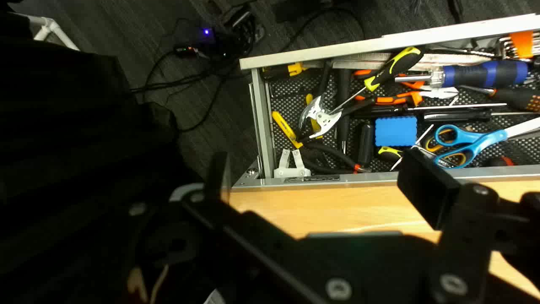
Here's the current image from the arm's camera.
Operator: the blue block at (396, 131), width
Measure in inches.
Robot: Somewhere near 2.5 in.
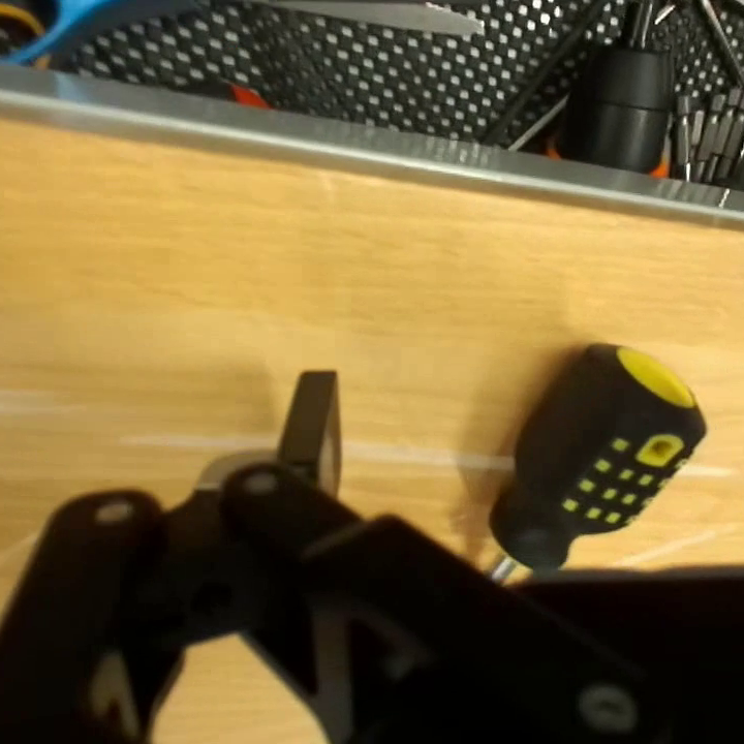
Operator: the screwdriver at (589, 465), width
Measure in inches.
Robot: Somewhere near 1.5 in.
